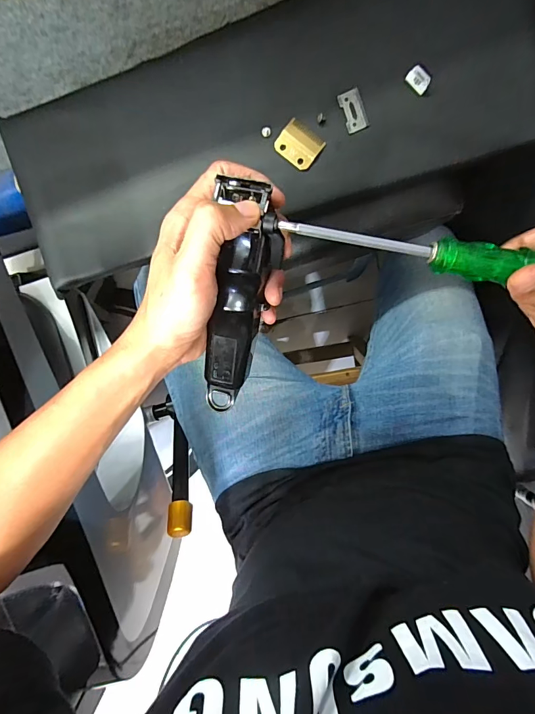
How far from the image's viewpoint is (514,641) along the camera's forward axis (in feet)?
0.715

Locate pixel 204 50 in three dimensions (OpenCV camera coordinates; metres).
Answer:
(-0.071, -0.345, 0.424)

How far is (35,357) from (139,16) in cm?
43.4

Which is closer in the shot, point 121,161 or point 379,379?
point 121,161

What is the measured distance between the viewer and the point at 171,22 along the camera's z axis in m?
0.483

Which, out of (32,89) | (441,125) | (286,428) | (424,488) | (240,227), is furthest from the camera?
(32,89)

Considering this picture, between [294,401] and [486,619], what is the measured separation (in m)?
0.311

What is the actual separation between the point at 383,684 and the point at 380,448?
27.8 centimetres

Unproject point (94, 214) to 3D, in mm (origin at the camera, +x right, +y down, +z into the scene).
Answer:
(-207, -171, 450)

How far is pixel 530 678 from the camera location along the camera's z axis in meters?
0.200

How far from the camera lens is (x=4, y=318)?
33.3cm

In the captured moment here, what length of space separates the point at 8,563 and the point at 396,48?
1.908ft

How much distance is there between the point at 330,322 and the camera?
44.38 inches

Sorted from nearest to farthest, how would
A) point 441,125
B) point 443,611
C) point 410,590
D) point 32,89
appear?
point 443,611, point 410,590, point 441,125, point 32,89

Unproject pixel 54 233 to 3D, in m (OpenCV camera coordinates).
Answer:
(-0.260, -0.151, 0.460)

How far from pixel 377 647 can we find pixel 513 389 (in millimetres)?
513

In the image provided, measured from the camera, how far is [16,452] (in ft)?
0.846

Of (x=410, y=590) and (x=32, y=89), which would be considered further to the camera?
(x=32, y=89)

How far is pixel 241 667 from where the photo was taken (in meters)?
0.226

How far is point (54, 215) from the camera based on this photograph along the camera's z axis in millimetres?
457

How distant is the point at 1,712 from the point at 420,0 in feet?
2.127

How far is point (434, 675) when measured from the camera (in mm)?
200

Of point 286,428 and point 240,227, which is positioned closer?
point 240,227
